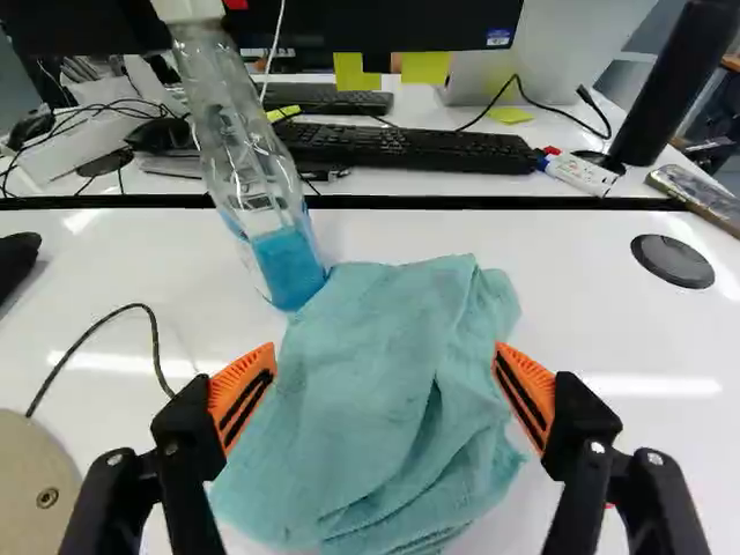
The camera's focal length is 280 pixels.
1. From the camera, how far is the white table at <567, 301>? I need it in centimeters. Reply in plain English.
Relative to the camera, the white table at <567, 301> sits at a depth of 28.6 cm.
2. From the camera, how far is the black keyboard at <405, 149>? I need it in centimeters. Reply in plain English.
Relative to the camera, the black keyboard at <405, 149> sits at a depth of 43.0 cm.
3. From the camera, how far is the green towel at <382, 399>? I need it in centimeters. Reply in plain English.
Relative to the camera, the green towel at <382, 399> sits at a depth of 18.6 cm.
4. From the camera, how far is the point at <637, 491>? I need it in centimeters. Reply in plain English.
Relative to the camera, the point at <637, 491> sits at a depth of 9.8 cm.
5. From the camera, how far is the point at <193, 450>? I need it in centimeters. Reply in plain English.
Relative to the camera, the point at <193, 450> sits at a depth of 10.6 cm.
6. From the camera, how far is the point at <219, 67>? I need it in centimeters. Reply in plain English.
Relative to the camera, the point at <219, 67> sits at a depth of 15.3 cm.
